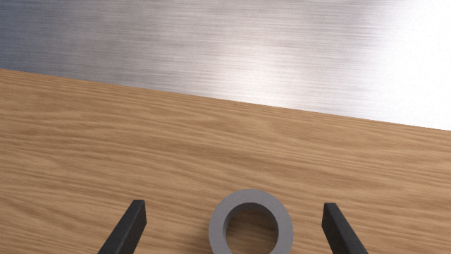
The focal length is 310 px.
How far sideways must you move the gripper to be aligned with the roll of tape at (x=246, y=203), in cm?
Right 0.8 cm

gripper has to go left to reach pixel (x=397, y=161)?
a. No b. Yes
a.

Alignment to pixel (x=441, y=248), two components please: lateral and vertical.
a. left 12.2 cm, then up 5.6 cm b. right 12.2 cm, then down 5.6 cm c. left 12.2 cm, then down 5.6 cm d. right 12.2 cm, then up 5.6 cm
b.

Operator question: how far should I jog the arm left/right and up/down to center on pixel (x=256, y=225)?
a. right 1.4 cm, then down 5.3 cm b. right 1.4 cm, then up 5.3 cm
a.

How far must you still advance to be level with the roll of tape at (x=246, y=203)?
a. 6.1 cm b. 10.6 cm
a.

Please estimate how far pixel (x=441, y=248) lies ahead of the gripper tips along its pointing axis.
a. 9.4 cm b. 17.3 cm c. 32.0 cm d. 5.1 cm
d.

